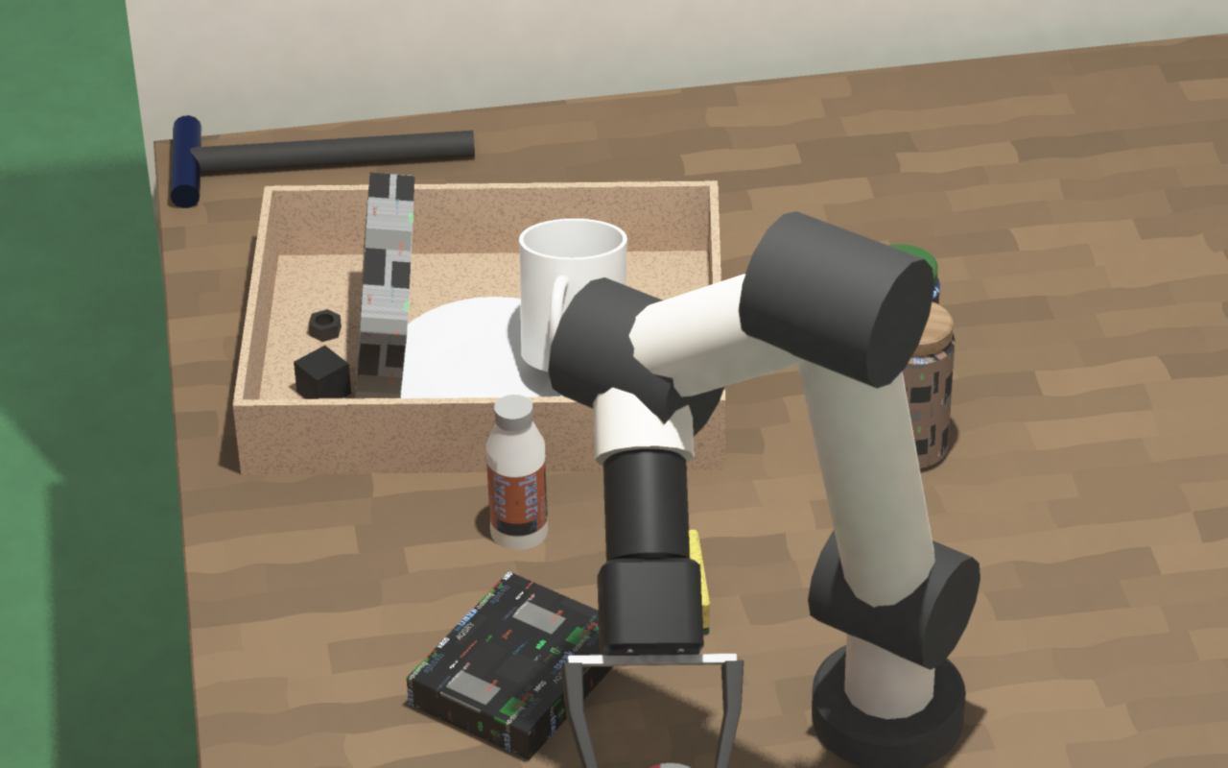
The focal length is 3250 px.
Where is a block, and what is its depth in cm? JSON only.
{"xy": [322, 375], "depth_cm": 272.9}
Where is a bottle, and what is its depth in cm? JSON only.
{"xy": [516, 476], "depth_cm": 256.3}
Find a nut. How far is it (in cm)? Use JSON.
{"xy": [324, 325], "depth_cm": 281.2}
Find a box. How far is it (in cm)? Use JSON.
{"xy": [508, 665], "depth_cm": 246.9}
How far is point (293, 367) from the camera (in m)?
2.79
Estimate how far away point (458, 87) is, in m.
3.13
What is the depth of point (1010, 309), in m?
2.84
